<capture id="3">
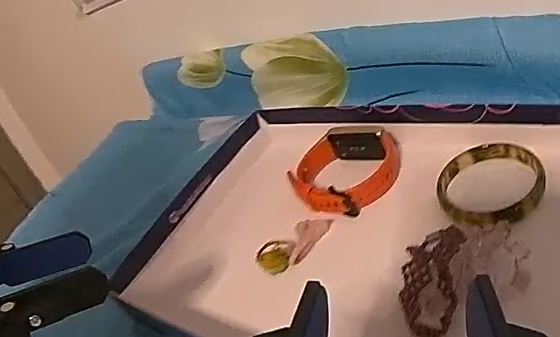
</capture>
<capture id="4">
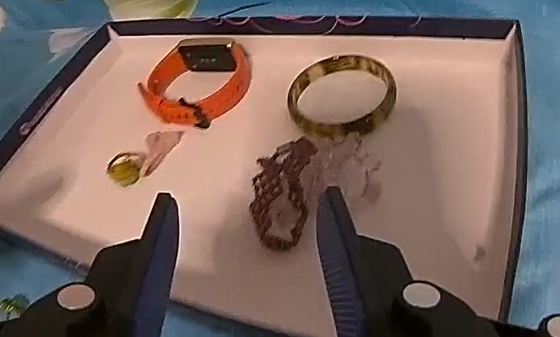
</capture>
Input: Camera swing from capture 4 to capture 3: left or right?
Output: left
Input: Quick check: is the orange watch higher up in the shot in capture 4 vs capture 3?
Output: yes
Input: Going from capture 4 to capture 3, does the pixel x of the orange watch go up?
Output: yes
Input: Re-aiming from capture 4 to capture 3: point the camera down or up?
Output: up
